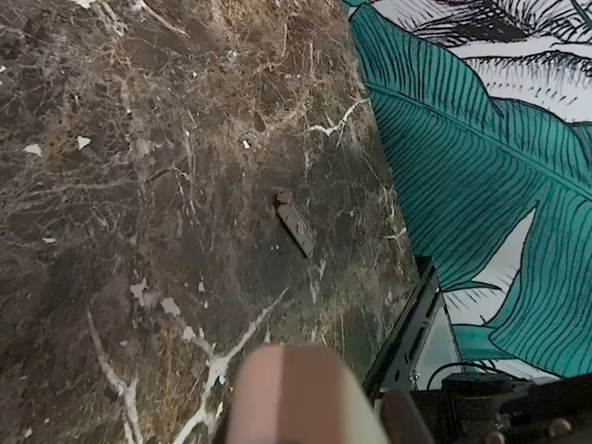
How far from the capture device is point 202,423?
0.320 meters

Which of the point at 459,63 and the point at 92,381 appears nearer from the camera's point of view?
the point at 92,381

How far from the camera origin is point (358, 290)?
1.750 feet

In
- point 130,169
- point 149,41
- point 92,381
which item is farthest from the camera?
point 149,41

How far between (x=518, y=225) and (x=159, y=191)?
21.32 inches

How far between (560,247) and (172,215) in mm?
558

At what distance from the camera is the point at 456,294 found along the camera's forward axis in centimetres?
76.1

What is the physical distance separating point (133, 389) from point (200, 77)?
191 millimetres

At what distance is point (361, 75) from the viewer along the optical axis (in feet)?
2.156

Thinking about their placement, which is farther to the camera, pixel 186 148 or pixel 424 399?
pixel 424 399

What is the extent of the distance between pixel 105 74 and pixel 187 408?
0.180m

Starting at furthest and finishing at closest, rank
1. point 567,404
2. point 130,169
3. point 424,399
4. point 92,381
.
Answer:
point 424,399, point 130,169, point 92,381, point 567,404

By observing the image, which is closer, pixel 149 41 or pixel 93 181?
pixel 93 181

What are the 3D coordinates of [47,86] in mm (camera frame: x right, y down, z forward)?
(-123, -64, 255)

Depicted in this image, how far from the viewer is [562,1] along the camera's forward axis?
594 mm

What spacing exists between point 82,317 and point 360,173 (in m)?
0.387

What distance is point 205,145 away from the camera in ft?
1.165

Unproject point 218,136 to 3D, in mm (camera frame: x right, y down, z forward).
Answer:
(-55, -59, 370)

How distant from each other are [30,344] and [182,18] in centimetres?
21.8

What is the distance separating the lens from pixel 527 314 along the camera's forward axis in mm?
728

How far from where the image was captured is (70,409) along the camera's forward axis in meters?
0.250

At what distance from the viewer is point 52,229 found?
0.823 ft

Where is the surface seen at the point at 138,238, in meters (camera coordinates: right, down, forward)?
(-0.086, 0.006, 0.295)
